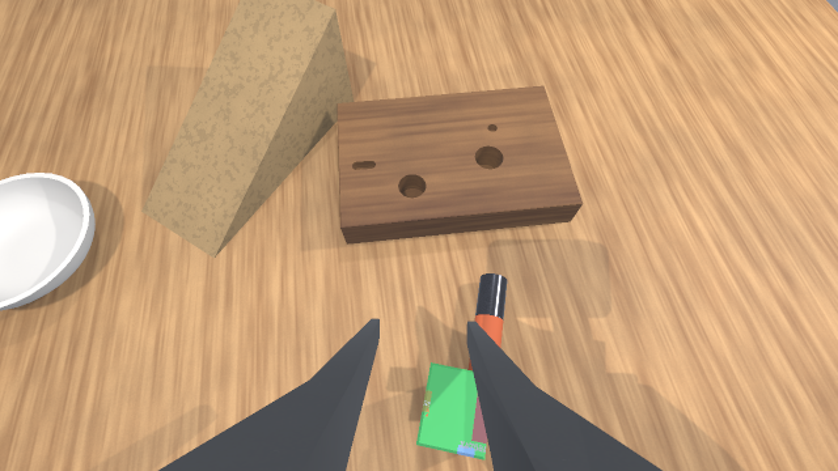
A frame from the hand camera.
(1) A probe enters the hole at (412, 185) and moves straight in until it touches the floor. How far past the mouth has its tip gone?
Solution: 0.015 m.
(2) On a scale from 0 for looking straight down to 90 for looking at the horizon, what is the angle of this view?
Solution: 26 deg.
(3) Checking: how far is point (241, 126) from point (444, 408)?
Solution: 0.188 m.
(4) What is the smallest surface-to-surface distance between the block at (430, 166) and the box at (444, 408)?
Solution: 0.081 m.
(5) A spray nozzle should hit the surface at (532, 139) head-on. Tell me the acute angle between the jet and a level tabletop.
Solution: 90 deg.
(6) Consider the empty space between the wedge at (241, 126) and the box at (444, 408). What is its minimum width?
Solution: 0.138 m.
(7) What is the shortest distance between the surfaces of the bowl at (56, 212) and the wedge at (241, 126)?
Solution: 0.022 m.
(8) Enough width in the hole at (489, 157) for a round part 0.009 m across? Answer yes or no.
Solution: Yes.
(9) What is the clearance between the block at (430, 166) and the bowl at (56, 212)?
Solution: 0.132 m.
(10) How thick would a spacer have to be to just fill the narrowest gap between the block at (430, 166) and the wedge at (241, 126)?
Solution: 0.006 m.
